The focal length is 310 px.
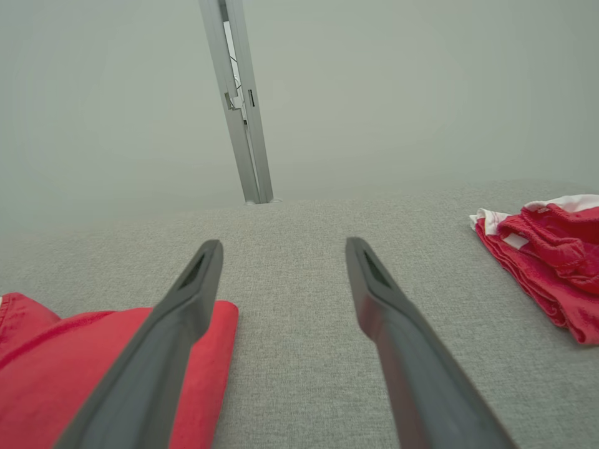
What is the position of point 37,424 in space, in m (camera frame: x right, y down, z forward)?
(-0.154, 0.118, 0.161)

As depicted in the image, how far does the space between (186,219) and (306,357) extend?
0.296 m

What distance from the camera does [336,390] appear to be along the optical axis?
7.99 inches

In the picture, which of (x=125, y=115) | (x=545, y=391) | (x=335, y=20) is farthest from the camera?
(x=125, y=115)

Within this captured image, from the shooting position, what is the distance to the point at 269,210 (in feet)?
1.436

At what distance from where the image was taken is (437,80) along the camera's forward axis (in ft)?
2.089

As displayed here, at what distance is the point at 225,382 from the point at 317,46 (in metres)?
0.622

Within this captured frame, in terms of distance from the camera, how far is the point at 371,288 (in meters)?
0.086

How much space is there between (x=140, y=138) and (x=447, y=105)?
0.692 metres

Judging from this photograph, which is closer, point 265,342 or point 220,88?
point 265,342

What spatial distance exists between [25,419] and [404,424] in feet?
0.727

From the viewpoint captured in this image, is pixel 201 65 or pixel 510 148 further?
pixel 510 148

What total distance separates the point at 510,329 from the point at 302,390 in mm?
156

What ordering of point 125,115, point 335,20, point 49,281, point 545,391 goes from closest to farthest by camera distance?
point 545,391, point 49,281, point 335,20, point 125,115

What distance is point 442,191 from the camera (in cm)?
44.3

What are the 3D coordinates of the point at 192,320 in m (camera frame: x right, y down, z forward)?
(-0.028, 0.025, 0.077)

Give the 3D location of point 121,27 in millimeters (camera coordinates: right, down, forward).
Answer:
(-365, -409, 588)

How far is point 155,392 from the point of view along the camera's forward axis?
5.8 centimetres

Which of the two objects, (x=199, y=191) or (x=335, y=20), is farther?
(x=199, y=191)

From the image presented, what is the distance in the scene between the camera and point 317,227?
37.5 centimetres

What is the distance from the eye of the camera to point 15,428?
15.9 centimetres

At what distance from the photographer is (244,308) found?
0.266 meters

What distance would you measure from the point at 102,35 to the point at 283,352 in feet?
2.409
